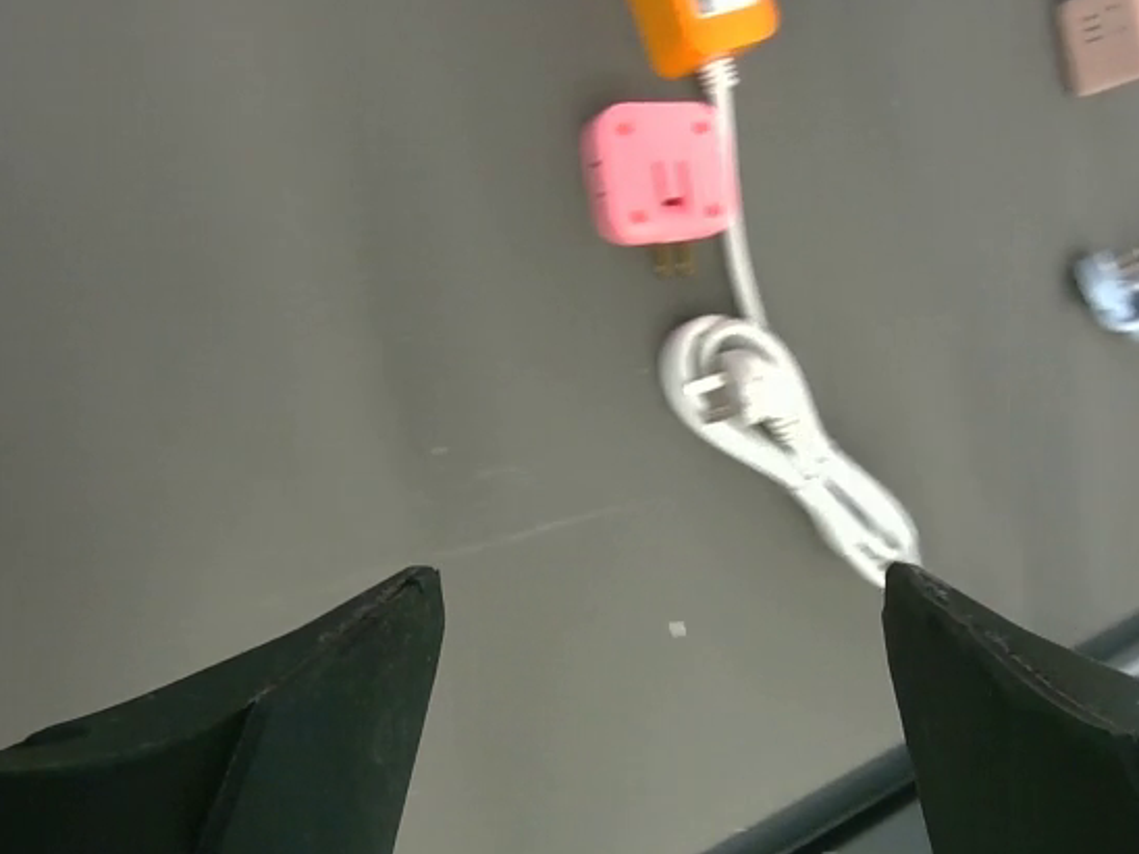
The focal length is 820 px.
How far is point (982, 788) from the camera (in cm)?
10.3
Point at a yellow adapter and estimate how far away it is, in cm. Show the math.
Location: (693, 23)
Edge pixels: (641, 30), (776, 30)
Size in pixels = 776 - 641 = 135 px
True size: about 5.9 cm
Distance = focal length * true size / size in pixels = 820 * 5.9 / 135 = 35.8 cm
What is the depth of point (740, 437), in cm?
38.2
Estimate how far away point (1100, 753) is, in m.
0.07
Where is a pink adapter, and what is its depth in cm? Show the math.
Location: (659, 177)
Edge pixels: (649, 103), (673, 268)
Size in pixels = sqrt((673 - 649)^2 + (268 - 103)^2) = 167 px
True size: about 7.0 cm
Distance = focal length * true size / size in pixels = 820 * 7.0 / 167 = 34.4 cm
